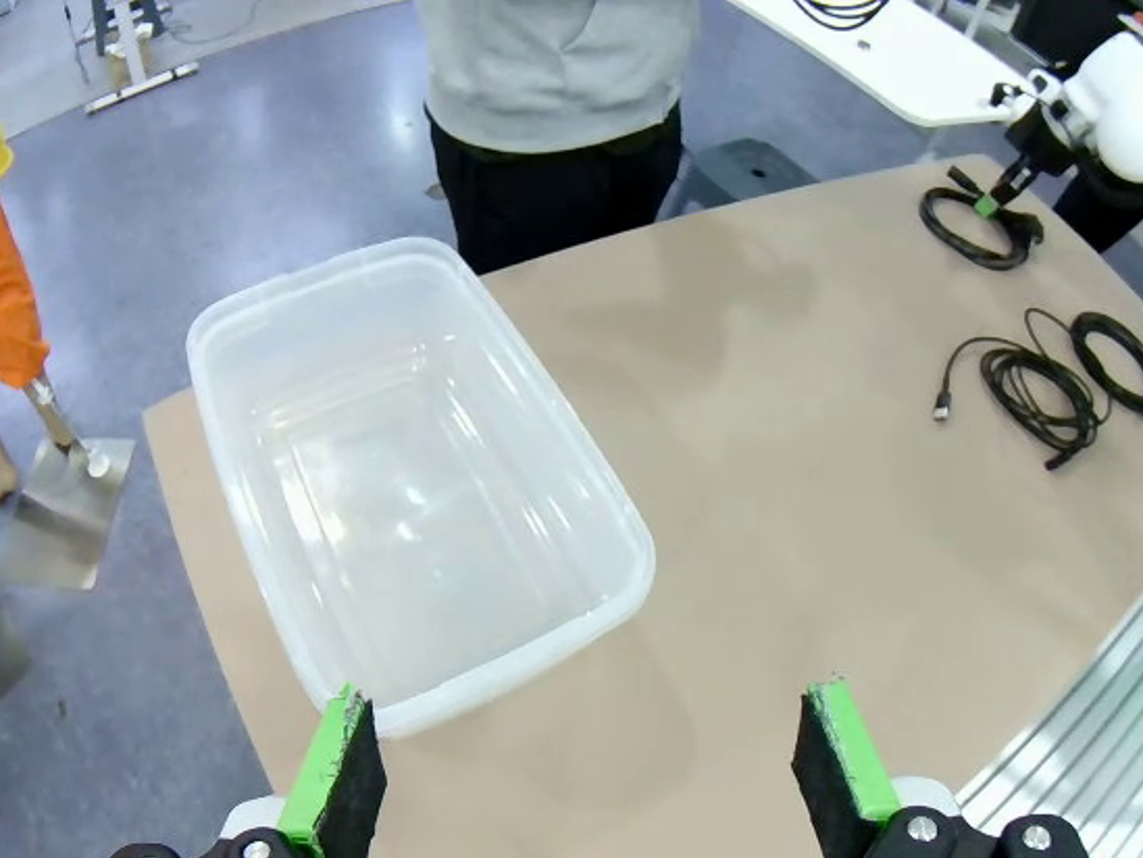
Measured side to side, is the white translucent container larger than 40 cm? Write 1 for yes and 0 for no. 0
How far does the camera sit from the white translucent container? Measure in cm. 53.2 cm
